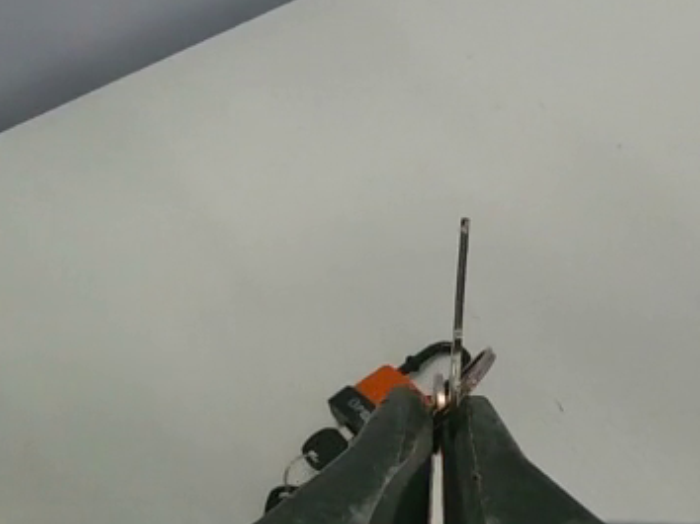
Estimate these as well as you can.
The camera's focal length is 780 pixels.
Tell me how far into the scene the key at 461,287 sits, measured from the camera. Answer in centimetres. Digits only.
48.2
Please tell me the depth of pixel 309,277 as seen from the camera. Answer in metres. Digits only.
0.524
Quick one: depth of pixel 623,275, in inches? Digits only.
18.4
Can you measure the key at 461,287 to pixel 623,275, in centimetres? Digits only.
10.1
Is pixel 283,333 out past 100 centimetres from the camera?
No
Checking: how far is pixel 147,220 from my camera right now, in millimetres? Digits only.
598
